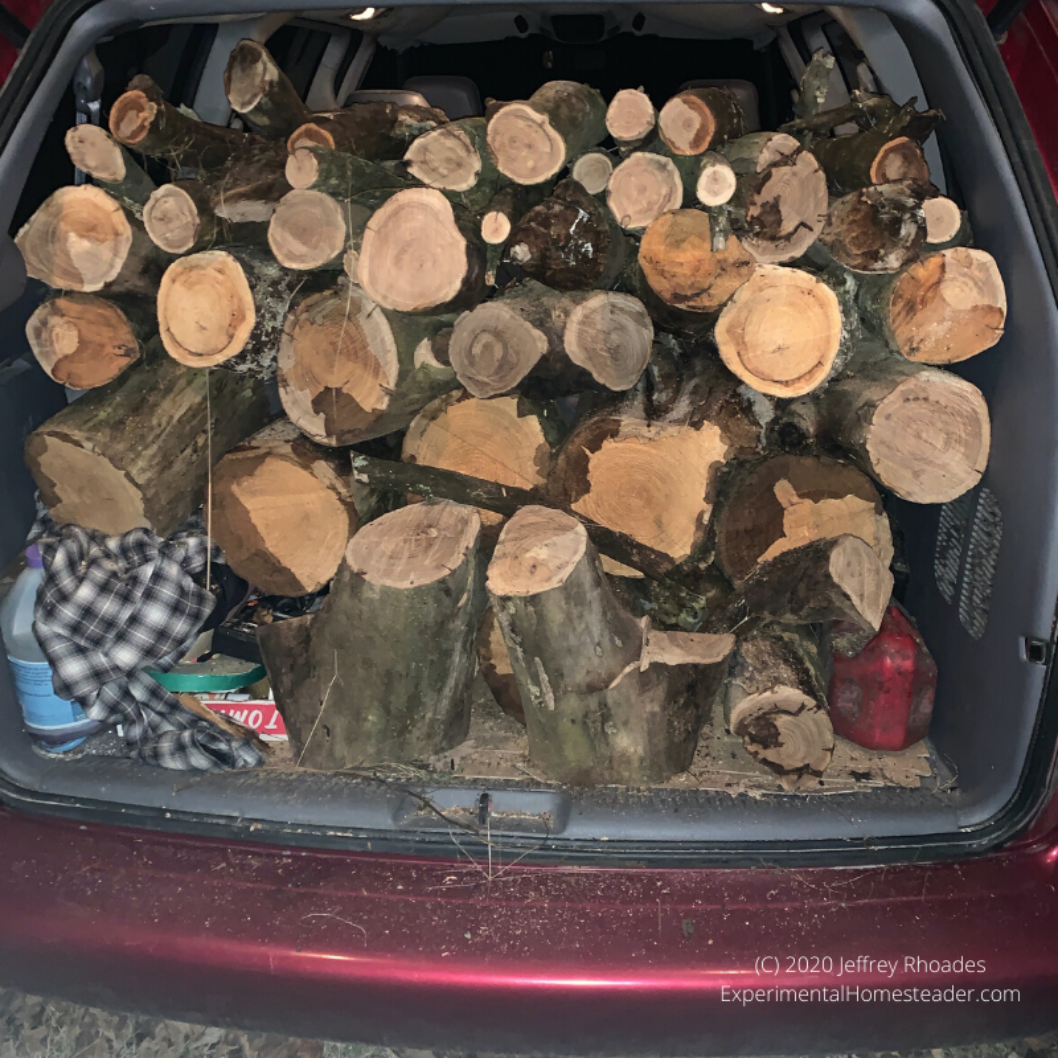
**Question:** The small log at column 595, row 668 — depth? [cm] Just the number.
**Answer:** 110

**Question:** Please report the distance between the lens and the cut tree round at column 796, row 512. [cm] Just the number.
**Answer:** 118

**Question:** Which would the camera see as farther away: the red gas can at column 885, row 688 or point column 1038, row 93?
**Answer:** red gas can at column 885, row 688

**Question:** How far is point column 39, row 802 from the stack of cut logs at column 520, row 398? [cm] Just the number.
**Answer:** 76

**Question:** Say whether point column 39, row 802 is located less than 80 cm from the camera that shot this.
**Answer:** No.

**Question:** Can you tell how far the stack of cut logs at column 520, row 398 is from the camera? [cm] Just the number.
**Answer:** 125

